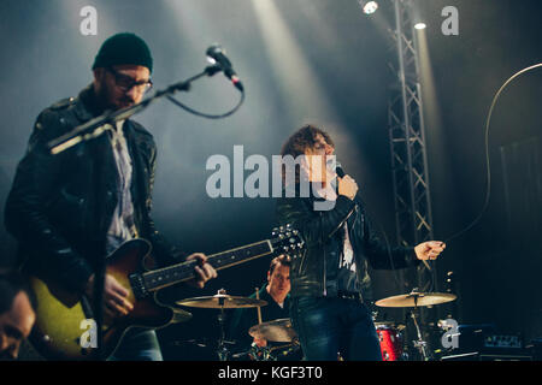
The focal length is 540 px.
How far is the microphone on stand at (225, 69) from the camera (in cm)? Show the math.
Opposite edges: (210, 46), (243, 91)
Actual size ≈ 25.3 cm
Size in the image = √((243 − 210)² + (91 − 46)²) = 56 px
Distance from the camera = focal length × actual size ÷ size in the image = 540 × 25.3 ÷ 56 = 244.0 cm
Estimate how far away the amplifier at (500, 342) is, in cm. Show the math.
Opposite edges: (483, 341), (522, 341)
Actual size ≈ 37.2 cm
Size in the image = 522 − 483 = 39 px
Distance from the camera = focal length × actual size ÷ size in the image = 540 × 37.2 ÷ 39 = 515.1 cm
